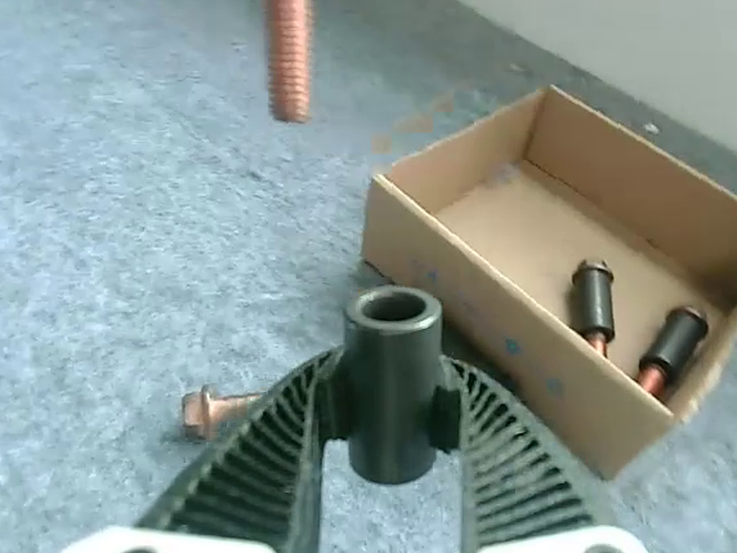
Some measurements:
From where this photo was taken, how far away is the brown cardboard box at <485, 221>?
32.9 cm
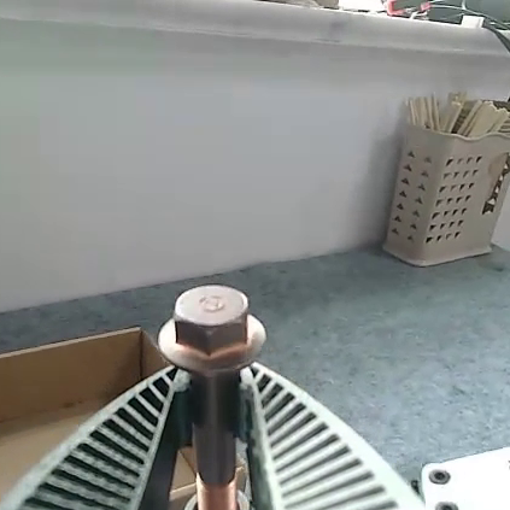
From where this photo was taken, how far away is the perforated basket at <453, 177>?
60.0 cm
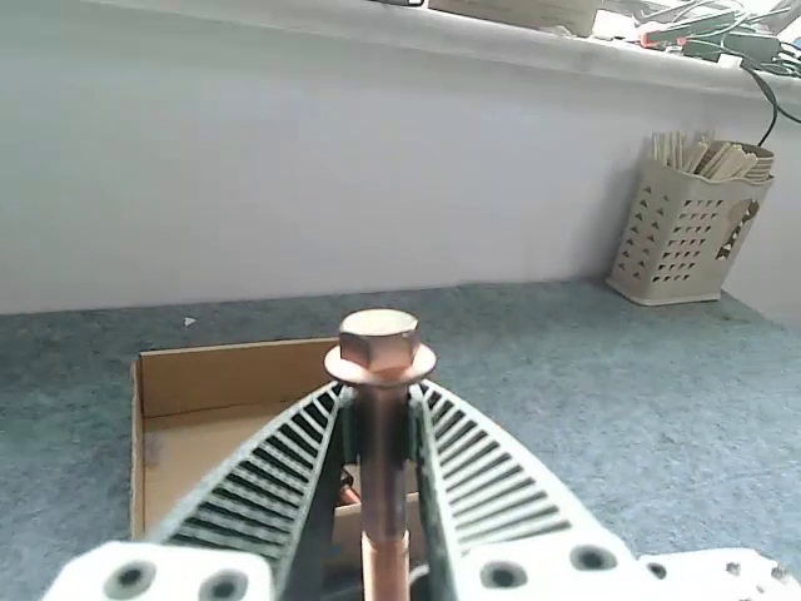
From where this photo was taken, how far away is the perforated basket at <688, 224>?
61.1 cm
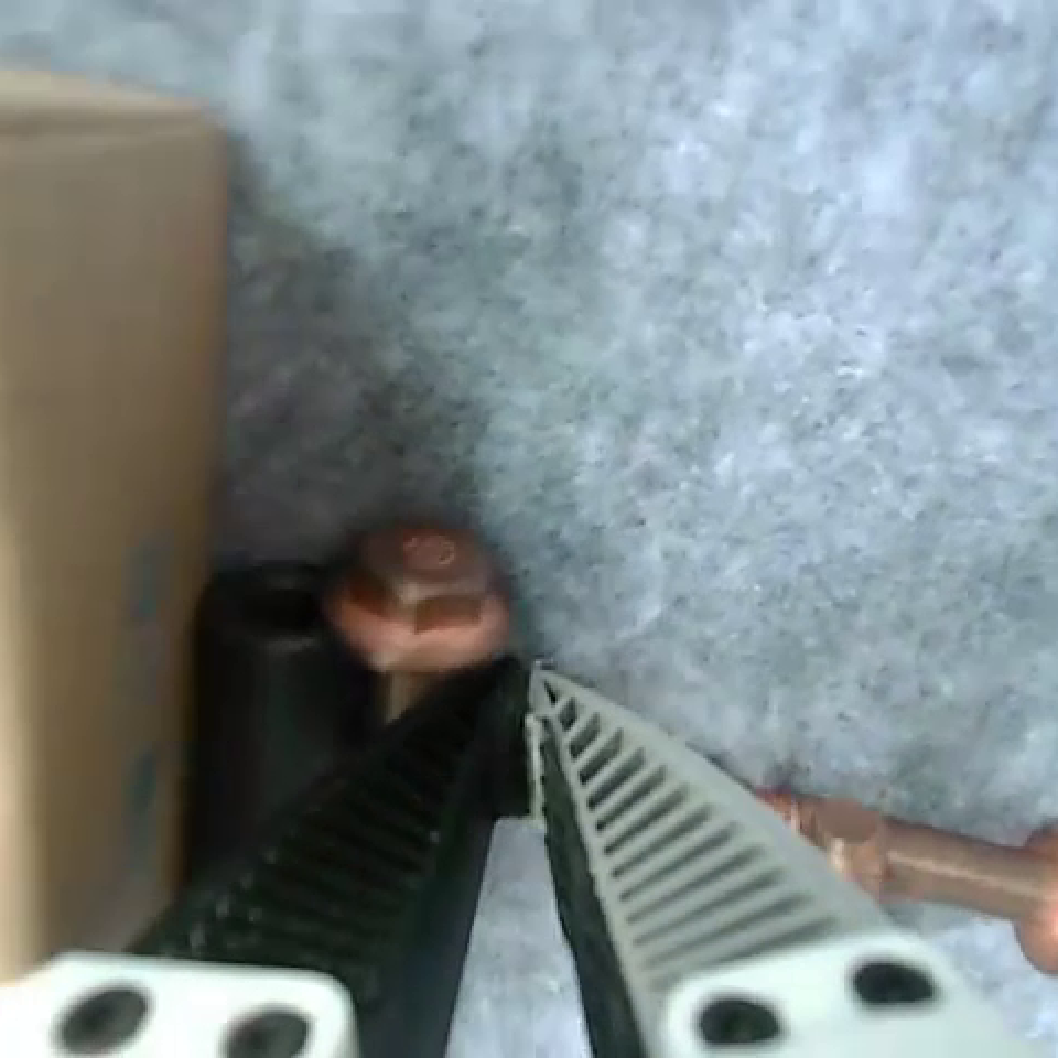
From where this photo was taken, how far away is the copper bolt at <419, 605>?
10.5 cm
